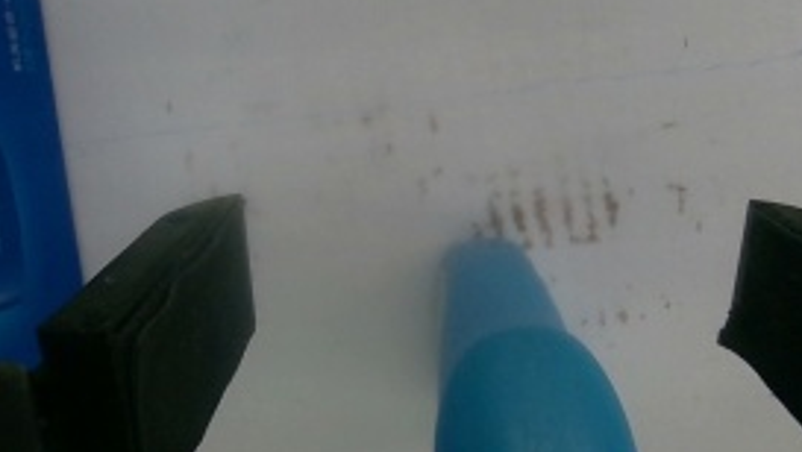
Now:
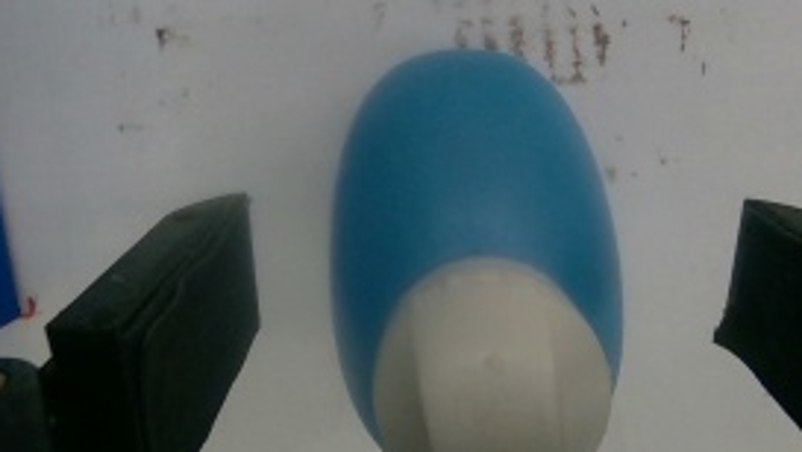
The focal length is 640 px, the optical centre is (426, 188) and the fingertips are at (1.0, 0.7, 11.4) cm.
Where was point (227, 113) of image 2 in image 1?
[293, 272]
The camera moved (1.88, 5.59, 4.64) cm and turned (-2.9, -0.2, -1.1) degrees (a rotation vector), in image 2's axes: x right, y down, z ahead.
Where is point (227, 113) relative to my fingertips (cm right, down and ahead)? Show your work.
In image 1: (293, 272)
Lens distortion: small
Without the rotation = (293, 272) rotated by (2.9, 0.2, 1.1) degrees = (295, 237)
Disparity in y = 237 - 113 = 124 px
Pixels from centre = 237 - 188 = 49 px
Depth = (focal length * move down - pixels from centre * move ahead) / disparity = (640 * 5.59 - 49 * 4.64) / 124 = (3577.6 - 227.36) / 124 = 3350.24 / 124 = 27.0 cm
Right of the camera = (x - centre x) * depth / focal length = (227 - 426) * 27.0 / 640 = -8.4 cm
Down from the camera = (y - centre y) * depth / focal length = (113 - 188) * 27.0 / 640 = -3.2 cm
Offset = (right, down, depth) - fingertips = (-8.4, -3.2, 27.0) - (1.0, 0.7, 11.4) = (-9.4, -3.9, 15.6) cm
Between the fingers? no
